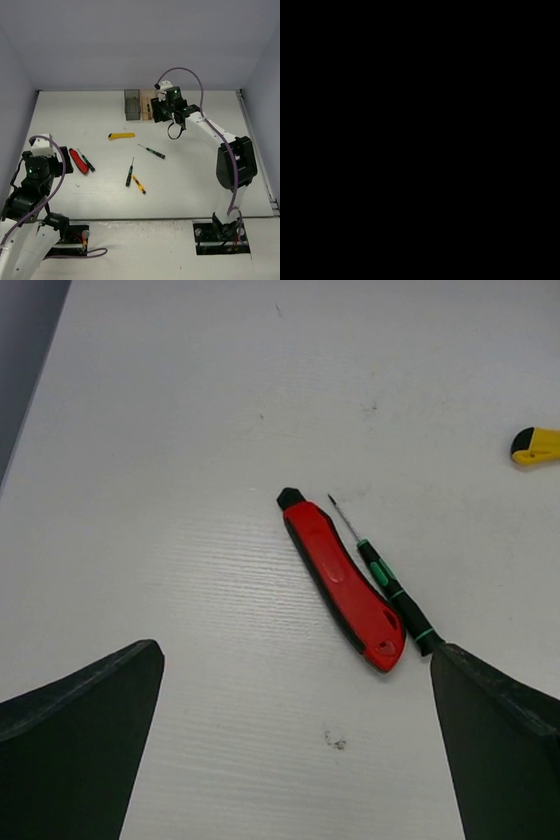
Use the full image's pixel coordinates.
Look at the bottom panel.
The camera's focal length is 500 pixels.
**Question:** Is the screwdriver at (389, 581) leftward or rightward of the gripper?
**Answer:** Going by the photo, right.

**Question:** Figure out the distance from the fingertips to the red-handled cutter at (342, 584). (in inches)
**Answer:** approx 8 in

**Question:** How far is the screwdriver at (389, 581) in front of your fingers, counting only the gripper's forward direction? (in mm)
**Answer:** Something like 153 mm.

